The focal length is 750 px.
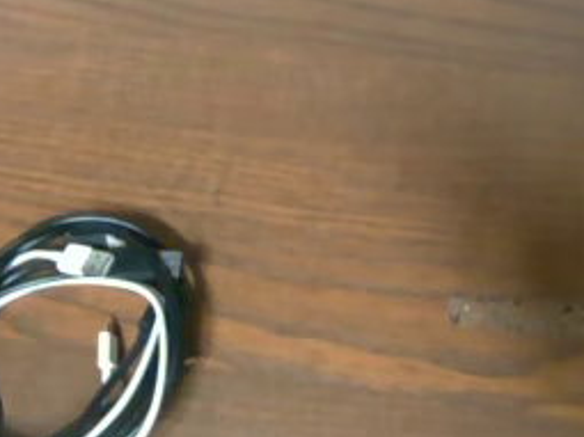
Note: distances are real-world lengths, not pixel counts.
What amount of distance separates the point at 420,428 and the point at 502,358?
51 millimetres

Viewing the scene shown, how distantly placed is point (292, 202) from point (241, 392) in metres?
0.100

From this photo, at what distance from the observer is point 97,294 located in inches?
15.34

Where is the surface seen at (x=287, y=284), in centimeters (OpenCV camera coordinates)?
(-0.1, 3.3, 37.9)

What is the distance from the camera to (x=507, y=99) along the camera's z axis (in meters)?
0.407

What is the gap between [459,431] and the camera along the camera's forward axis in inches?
13.38

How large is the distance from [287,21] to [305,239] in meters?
0.144

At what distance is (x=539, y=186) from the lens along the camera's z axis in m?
0.383

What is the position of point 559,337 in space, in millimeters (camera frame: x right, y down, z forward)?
(129, 57, 350)

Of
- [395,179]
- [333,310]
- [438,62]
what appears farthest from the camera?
[438,62]

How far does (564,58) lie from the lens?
0.413 m

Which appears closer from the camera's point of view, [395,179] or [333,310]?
[333,310]

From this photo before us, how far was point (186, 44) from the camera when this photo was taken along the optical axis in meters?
0.448

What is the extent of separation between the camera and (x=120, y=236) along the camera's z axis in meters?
0.376

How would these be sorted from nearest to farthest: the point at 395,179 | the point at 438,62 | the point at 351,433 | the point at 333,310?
the point at 351,433 → the point at 333,310 → the point at 395,179 → the point at 438,62

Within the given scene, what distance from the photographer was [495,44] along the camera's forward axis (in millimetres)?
423

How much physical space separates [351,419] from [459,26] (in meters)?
0.234

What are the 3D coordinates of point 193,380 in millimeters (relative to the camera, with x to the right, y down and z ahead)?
(-45, 76, 365)

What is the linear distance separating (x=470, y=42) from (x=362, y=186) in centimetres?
11.4

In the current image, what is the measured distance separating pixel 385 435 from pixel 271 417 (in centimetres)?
5.3

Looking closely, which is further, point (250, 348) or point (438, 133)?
point (438, 133)

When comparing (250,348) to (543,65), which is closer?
(250,348)

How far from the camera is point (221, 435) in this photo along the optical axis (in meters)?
0.353
